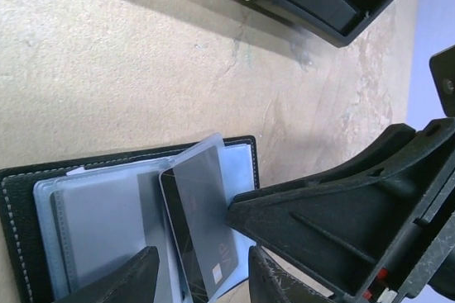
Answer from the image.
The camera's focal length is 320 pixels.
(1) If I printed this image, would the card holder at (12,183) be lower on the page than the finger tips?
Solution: no
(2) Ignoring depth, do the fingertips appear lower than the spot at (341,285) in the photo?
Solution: no
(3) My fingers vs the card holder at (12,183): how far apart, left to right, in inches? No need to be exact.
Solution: left by 3 inches
